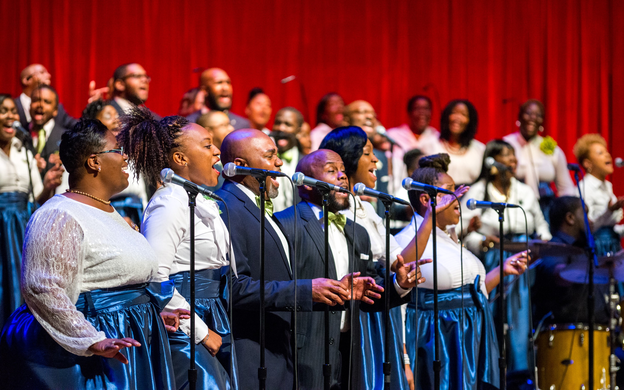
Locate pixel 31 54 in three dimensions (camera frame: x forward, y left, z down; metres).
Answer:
(13.44, 2.71, -1.37)

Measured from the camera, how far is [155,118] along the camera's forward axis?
6.39 metres

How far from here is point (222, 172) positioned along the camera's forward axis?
6.84m

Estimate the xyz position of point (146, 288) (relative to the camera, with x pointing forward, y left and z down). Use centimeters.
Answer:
(507, 60, 34)

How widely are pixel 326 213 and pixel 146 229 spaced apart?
0.85m

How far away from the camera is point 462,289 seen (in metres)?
7.48

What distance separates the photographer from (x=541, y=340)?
35.2 ft

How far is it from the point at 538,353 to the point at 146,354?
21.1ft

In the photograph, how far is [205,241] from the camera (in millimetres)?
5531

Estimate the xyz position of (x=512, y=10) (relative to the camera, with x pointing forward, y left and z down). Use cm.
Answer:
(1703, -247, -227)

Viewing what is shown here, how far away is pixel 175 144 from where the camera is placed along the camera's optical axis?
235 inches

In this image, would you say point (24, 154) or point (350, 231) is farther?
point (24, 154)

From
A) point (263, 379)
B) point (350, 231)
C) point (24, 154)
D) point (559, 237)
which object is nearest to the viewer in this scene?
point (263, 379)

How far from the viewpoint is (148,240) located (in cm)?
525

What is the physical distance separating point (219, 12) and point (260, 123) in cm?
310

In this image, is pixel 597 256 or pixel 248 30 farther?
pixel 248 30

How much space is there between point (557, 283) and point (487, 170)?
1159 mm

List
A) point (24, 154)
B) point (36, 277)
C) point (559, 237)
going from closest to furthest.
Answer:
point (36, 277) < point (24, 154) < point (559, 237)

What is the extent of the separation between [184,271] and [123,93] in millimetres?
5553

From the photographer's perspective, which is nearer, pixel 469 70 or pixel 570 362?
pixel 570 362

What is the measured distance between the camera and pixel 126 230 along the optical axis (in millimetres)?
4980

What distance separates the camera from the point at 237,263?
5.96 metres

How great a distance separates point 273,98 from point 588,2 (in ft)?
14.5
